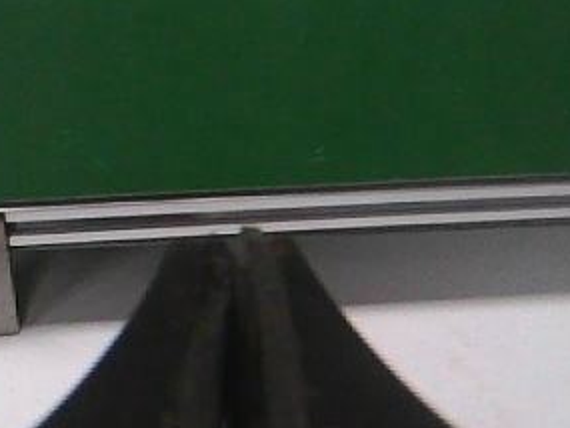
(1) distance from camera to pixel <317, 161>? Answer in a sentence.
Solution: From the lens, pixel <317, 161> is about 31.0 centimetres away.
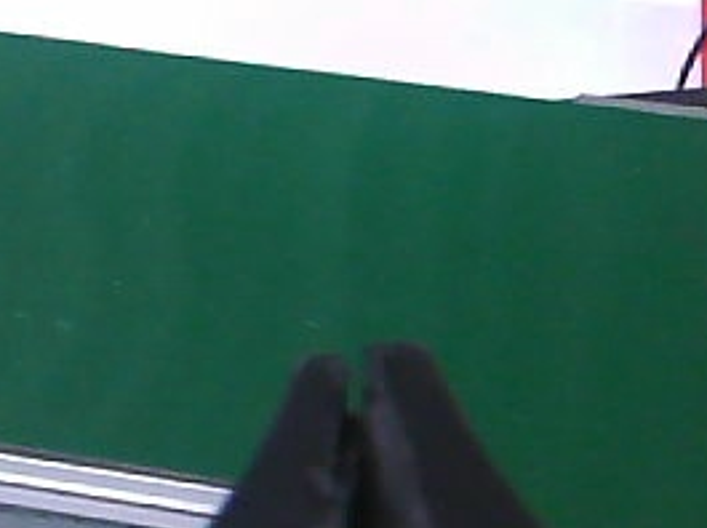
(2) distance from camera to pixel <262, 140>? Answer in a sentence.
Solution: From the lens, pixel <262, 140> is about 38.5 centimetres away.
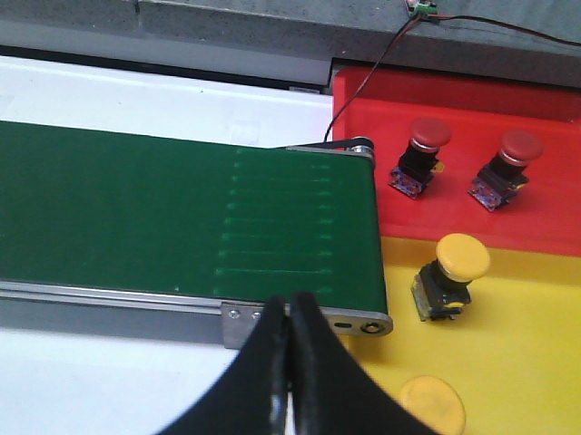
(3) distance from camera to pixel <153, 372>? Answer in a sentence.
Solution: From the lens, pixel <153, 372> is about 32.6 centimetres away.
